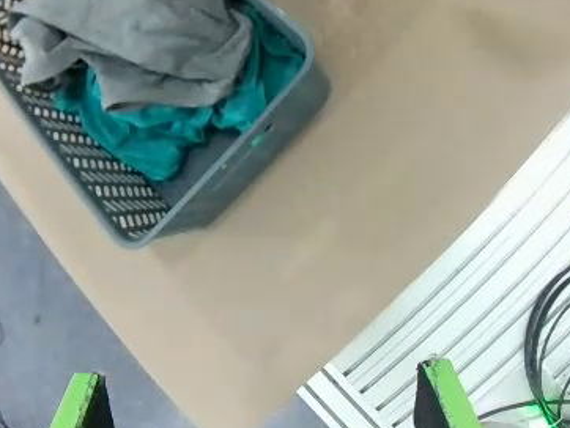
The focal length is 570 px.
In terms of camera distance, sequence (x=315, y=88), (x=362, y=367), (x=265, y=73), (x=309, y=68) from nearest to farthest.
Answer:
(x=309, y=68) → (x=315, y=88) → (x=265, y=73) → (x=362, y=367)

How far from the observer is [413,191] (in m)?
0.506

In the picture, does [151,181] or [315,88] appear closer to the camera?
[315,88]

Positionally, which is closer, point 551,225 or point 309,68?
point 309,68

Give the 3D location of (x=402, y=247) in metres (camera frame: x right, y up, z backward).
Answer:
(0.106, -0.031, -0.510)

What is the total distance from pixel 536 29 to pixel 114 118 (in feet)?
1.335

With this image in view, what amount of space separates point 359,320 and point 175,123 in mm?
249

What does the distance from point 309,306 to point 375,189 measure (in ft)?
0.409

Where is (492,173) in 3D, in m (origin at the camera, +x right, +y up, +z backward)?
(0.185, 0.033, -0.486)

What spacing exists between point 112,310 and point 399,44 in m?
0.392

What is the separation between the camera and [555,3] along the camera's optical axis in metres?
0.464

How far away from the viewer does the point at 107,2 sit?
467mm

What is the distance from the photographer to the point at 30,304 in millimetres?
1396

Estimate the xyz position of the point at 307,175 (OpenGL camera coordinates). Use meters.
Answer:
(0.021, 0.036, -0.531)

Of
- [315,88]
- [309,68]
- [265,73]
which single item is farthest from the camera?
[265,73]

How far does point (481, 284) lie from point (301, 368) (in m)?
0.199

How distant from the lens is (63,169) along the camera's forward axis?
0.459 m

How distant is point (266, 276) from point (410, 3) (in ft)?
0.955

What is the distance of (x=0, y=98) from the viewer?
62.3 cm

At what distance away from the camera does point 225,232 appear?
0.552 meters

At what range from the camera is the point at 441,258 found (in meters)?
0.563

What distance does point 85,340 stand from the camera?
1.348m

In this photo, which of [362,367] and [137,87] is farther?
[362,367]
